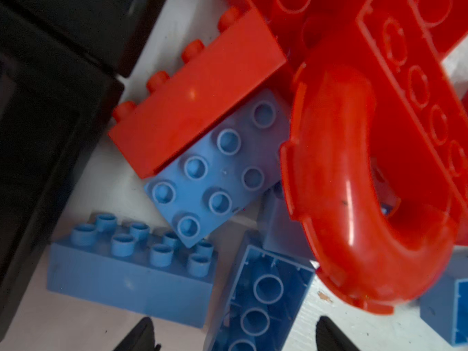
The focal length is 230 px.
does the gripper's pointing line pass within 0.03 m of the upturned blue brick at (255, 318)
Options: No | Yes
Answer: Yes
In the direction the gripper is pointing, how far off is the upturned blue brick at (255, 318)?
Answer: 1.2 cm
